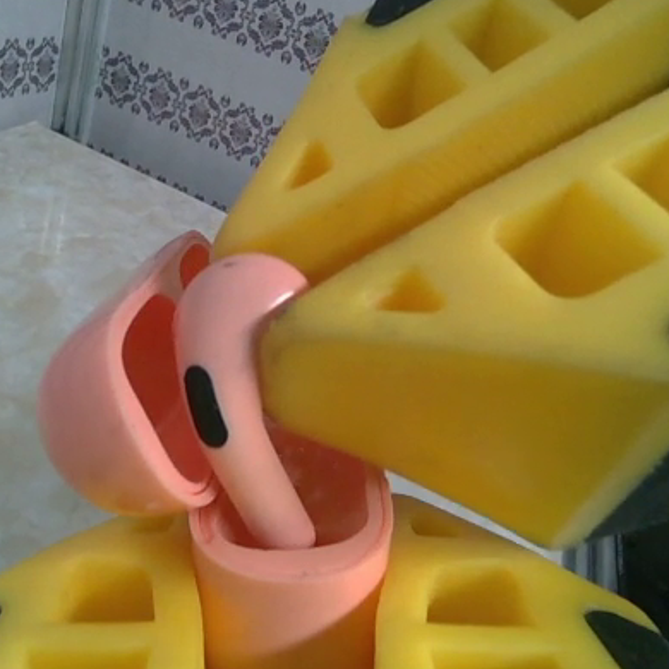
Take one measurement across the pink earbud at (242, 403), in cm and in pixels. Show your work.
Actual span ≈ 2.7 cm
Endpoints: (237, 258), (248, 527)
Span in pixels = √((248 − 237)² + (527 − 258)²) = 269 px
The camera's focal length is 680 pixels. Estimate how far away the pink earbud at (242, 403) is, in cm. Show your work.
Distance from the camera = focal length × actual span / span in pixels = 680 × 2.7 / 269 = 6.8 cm
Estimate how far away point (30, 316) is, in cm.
52.8
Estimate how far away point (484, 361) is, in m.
0.055
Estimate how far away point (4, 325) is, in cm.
50.9
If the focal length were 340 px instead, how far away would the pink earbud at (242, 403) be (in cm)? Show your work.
Distance from the camera = focal length × actual span / span in pixels = 340 × 2.7 / 269 = 3.4 cm
